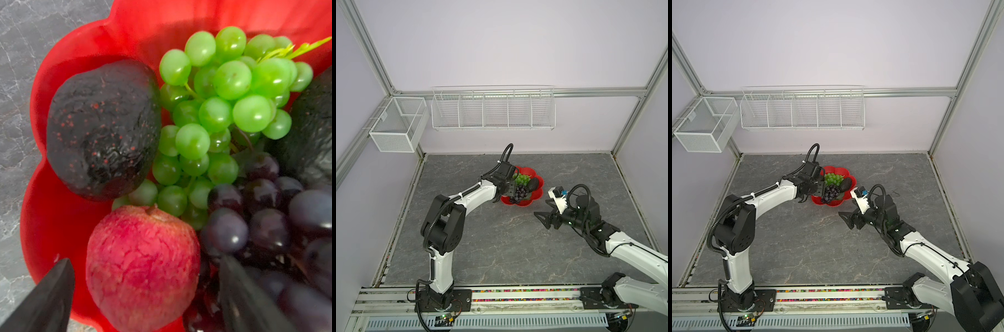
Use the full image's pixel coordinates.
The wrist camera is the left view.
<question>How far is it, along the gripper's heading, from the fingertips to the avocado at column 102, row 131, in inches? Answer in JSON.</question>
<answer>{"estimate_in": 1}</answer>
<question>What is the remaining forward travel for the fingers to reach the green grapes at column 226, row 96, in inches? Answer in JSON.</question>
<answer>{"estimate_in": 2}</answer>
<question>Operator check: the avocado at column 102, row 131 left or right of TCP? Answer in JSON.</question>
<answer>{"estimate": "left"}</answer>
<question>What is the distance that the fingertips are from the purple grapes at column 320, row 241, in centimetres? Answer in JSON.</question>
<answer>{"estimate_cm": 7}</answer>
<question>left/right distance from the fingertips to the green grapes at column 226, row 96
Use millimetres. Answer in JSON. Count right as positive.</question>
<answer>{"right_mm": 47}</answer>
